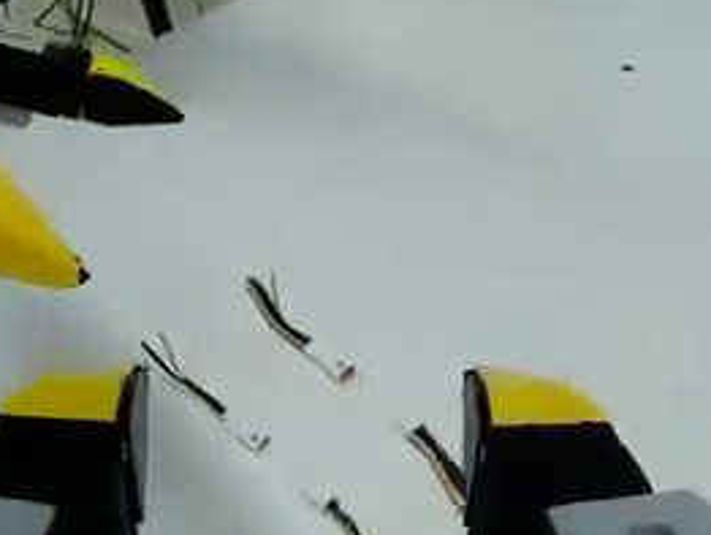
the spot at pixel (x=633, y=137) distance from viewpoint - 357 millimeters
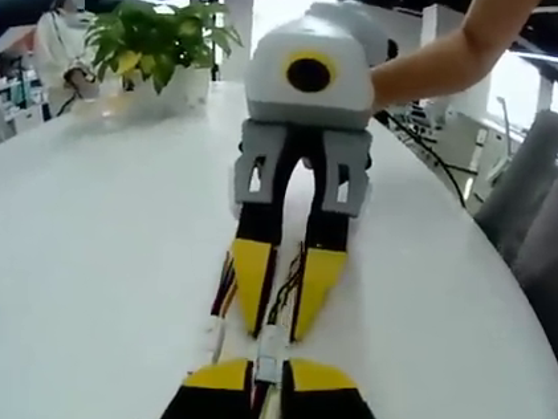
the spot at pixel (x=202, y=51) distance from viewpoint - 558 millimeters
